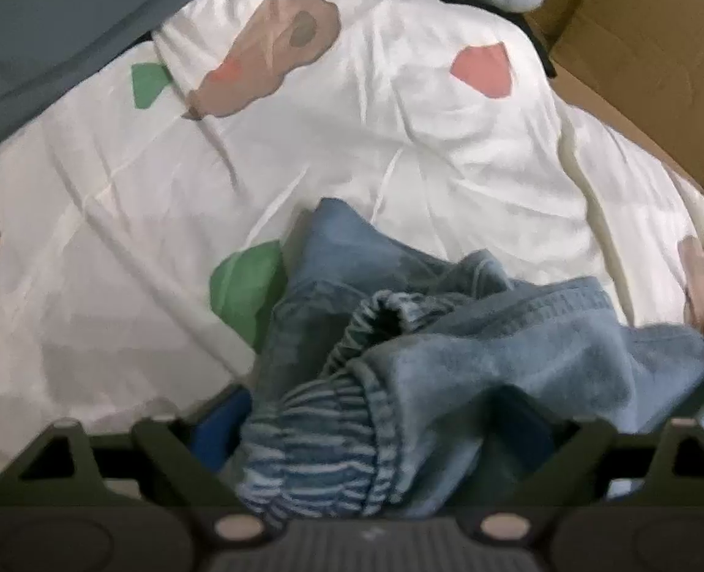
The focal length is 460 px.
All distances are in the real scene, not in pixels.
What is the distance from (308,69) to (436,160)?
0.123 m

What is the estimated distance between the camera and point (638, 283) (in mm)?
317

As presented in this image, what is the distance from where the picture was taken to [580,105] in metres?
0.479

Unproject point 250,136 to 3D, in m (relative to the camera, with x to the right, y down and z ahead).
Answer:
(-0.071, -0.102, 0.294)

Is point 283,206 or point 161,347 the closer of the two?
point 161,347

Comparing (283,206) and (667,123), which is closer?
(283,206)

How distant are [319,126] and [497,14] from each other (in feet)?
0.818

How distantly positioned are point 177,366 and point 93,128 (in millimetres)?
199

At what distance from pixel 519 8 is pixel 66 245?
47.2 centimetres

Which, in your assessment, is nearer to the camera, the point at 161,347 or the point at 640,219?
the point at 161,347

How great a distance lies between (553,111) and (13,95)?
47.3 centimetres

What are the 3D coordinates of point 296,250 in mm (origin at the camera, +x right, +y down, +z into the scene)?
(-31, -20, 255)

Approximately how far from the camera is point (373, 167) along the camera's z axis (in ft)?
0.990

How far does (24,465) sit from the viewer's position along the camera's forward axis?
7.0cm

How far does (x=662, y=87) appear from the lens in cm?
44.7

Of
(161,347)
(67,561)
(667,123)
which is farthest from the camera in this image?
(667,123)

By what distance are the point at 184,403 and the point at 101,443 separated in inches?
4.62

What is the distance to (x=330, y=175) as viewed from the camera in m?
0.291

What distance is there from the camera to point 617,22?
437 millimetres

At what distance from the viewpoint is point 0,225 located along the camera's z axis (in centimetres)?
23.2

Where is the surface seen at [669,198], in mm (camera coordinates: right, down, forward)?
(338, -94, 391)

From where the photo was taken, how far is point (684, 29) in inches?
14.79

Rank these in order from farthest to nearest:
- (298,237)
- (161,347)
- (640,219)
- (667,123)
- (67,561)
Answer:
(667,123) → (640,219) → (298,237) → (161,347) → (67,561)
